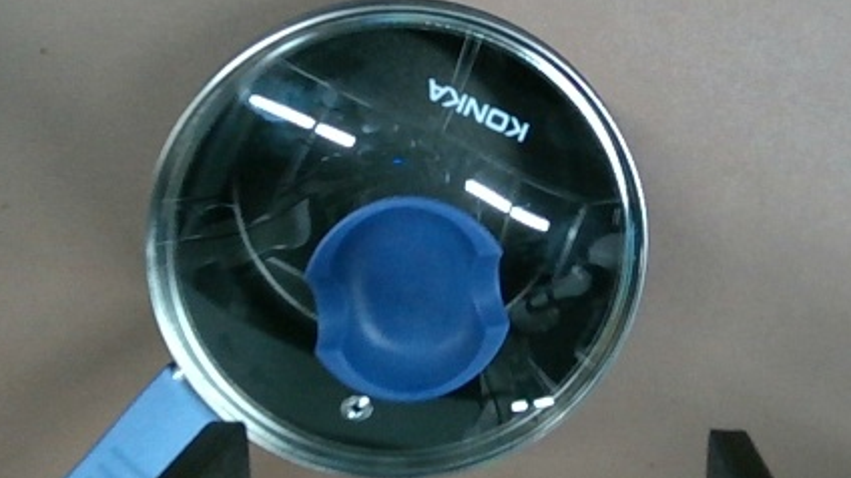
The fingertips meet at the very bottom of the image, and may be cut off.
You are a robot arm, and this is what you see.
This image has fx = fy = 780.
**Question:** whats the distance gripper tips -> the blue knob seen at (404, 276)
Use centimetres.
**Answer:** I estimate 7.7 centimetres.

**Question:** What's the along-axis gap between the gripper tips and the lid seen at (398, 225)? Use centimetres.
**Answer:** 6.1 centimetres from the fingertips.

**Question:** My hand camera: how far up or down to the lid seen at (398, 225) from my aim? Use centimetres.
**Answer:** Shift 4.4 centimetres up to line up.

**Question:** What's the sideways correction so the jaws line up with the lid seen at (398, 225)? Use centimetres.
**Answer:** 2.7 centimetres left.

